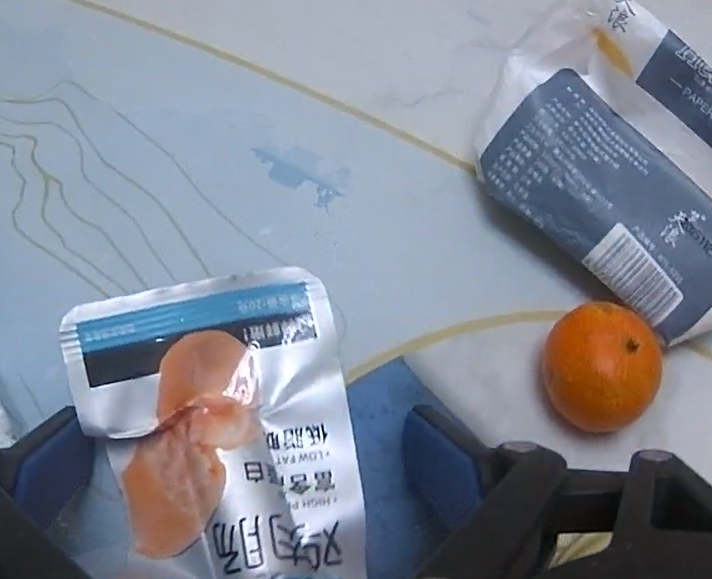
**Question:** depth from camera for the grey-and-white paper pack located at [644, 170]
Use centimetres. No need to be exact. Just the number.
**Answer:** 19

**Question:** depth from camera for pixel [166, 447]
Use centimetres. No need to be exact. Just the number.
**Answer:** 13

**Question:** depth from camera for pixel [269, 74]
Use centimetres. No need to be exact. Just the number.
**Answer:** 24

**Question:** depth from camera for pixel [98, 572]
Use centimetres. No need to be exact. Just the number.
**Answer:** 13

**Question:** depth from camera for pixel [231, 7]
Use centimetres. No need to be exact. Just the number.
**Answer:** 27

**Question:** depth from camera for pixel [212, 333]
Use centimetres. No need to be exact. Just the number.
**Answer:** 13

